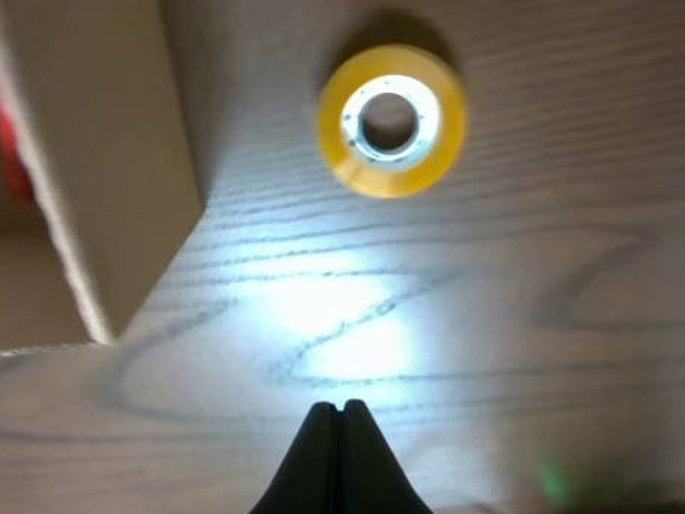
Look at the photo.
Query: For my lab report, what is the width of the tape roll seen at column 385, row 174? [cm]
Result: 6
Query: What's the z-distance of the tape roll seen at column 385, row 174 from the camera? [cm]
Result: 19
